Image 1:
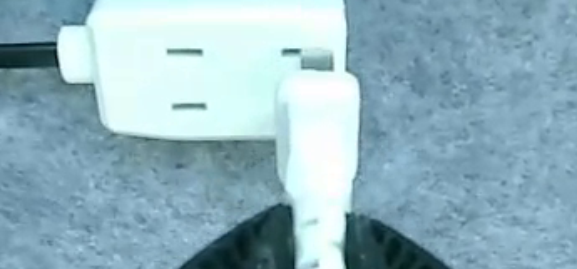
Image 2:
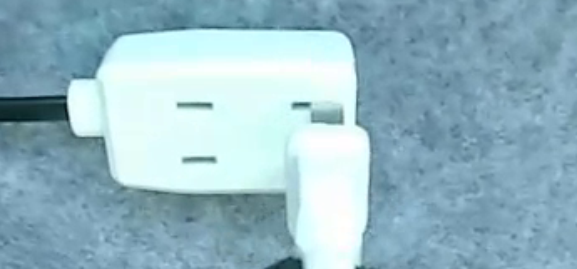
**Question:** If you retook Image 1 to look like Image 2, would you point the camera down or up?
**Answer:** up

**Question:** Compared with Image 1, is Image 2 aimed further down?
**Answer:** no

